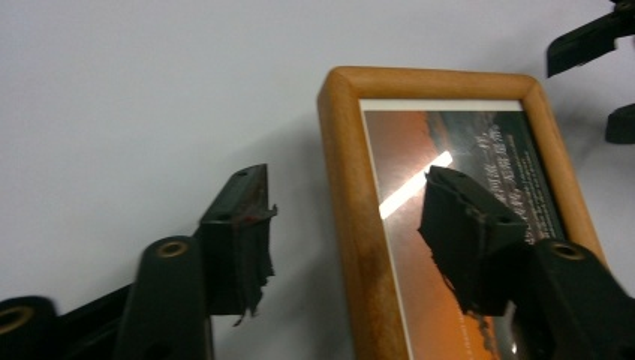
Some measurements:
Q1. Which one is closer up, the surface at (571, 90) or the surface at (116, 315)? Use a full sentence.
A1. Between the surface at (571, 90) and the surface at (116, 315), the lens is nearest to the surface at (116, 315).

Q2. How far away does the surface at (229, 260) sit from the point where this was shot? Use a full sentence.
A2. From where the picture was taken, the surface at (229, 260) is about 7.2 centimeters away.

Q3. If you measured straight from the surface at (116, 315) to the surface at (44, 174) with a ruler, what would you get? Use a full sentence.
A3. The distance from the surface at (116, 315) to the surface at (44, 174) is 12.5 centimeters.

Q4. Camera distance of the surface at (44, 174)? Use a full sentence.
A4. The distance between the lens and the surface at (44, 174) is 15.0 centimeters.

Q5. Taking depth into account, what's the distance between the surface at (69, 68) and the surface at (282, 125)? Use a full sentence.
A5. The real-world distance between the surface at (69, 68) and the surface at (282, 125) is approximately 12.5 centimeters.

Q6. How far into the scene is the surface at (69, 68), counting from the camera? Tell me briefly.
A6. The surface at (69, 68) is at a depth of 18.5 centimeters.

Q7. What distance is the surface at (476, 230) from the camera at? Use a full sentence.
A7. Looking through the camera, the surface at (476, 230) is about 7.4 centimeters away.

